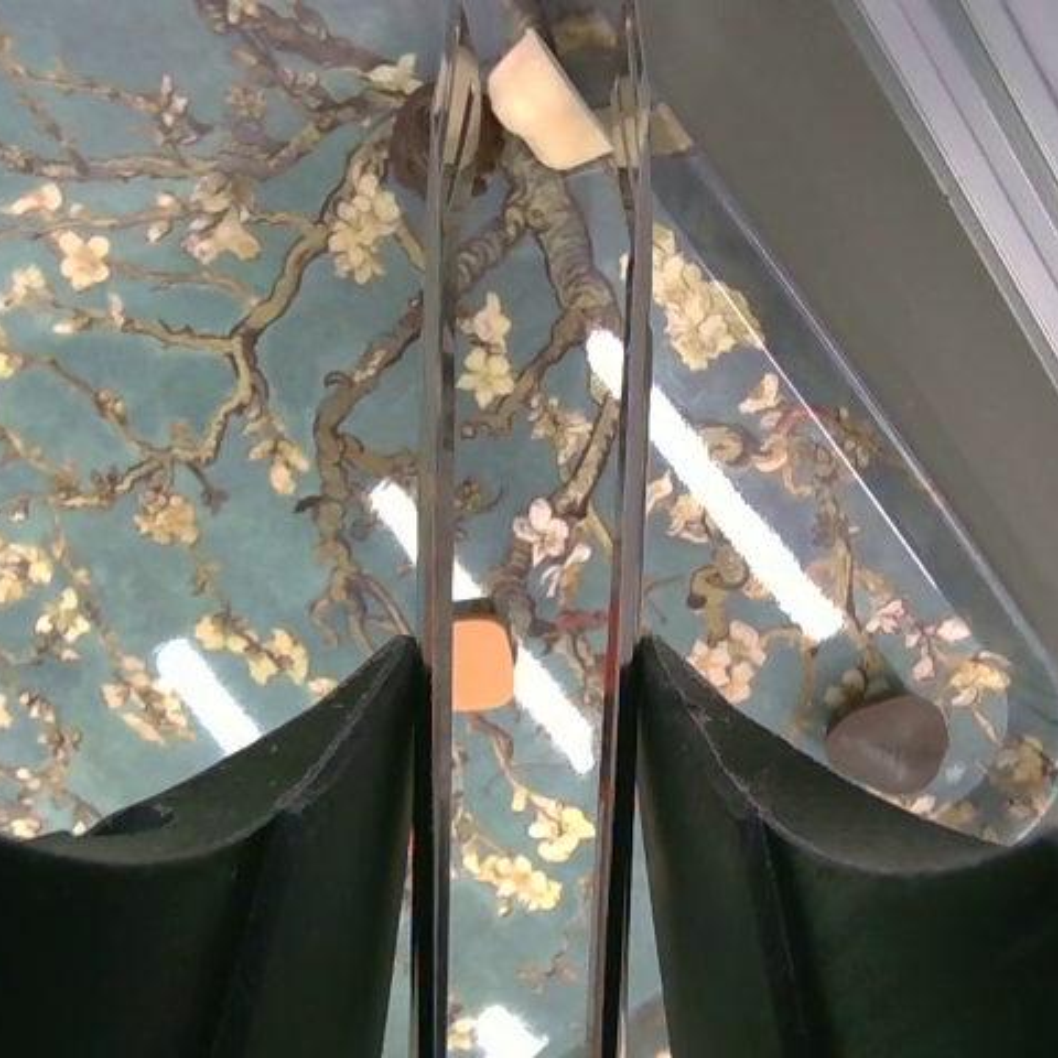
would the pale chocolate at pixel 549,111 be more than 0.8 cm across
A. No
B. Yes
B

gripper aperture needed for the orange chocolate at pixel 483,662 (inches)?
0.7 in

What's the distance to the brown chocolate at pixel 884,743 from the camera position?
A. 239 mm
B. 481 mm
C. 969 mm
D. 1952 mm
A

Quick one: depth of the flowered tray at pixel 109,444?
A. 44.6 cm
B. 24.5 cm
B

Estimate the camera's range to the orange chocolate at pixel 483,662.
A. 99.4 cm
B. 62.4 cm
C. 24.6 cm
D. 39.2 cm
C

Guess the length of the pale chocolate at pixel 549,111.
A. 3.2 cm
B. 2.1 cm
A

